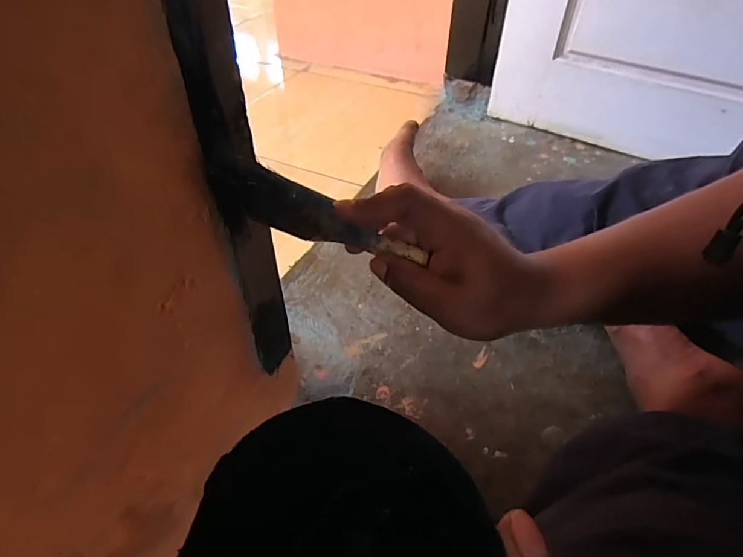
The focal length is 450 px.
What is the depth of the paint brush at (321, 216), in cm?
28.2
